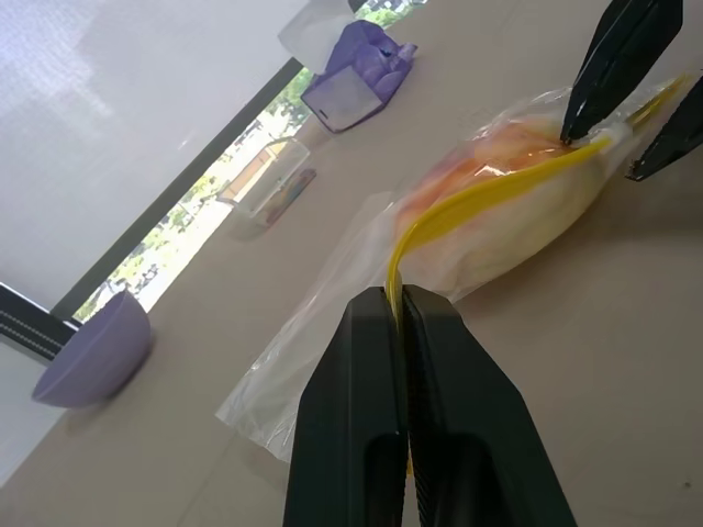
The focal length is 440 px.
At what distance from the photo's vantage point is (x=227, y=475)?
21.6 centimetres

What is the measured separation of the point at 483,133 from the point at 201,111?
2.418ft

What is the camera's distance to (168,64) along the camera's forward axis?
0.764m

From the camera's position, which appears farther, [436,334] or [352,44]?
[352,44]

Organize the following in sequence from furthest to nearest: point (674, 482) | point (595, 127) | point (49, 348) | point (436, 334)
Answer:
point (49, 348), point (595, 127), point (674, 482), point (436, 334)

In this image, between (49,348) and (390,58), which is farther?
(49,348)

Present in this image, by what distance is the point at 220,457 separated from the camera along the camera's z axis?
0.755ft

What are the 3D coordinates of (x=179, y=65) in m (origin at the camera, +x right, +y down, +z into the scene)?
(-0.312, -0.363, 0.775)

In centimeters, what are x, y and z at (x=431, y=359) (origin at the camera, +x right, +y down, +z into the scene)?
(1.2, 1.5, 6.8)

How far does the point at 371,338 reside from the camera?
7.4 cm

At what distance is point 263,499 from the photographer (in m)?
0.190

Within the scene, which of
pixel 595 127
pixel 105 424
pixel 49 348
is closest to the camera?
pixel 595 127

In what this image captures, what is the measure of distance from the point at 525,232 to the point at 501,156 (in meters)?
0.036

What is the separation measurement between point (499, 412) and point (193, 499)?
21.7 centimetres

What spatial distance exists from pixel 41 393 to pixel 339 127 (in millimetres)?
384

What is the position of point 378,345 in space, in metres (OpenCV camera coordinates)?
(0.004, 0.013, 0.072)

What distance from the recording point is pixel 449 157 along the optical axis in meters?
0.193

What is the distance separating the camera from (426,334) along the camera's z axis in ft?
0.239

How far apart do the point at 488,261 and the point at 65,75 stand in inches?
30.99

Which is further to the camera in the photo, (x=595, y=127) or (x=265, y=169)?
(x=265, y=169)

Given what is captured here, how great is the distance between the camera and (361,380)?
2.60 inches

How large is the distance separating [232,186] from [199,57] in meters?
0.457

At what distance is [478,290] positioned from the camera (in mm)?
183
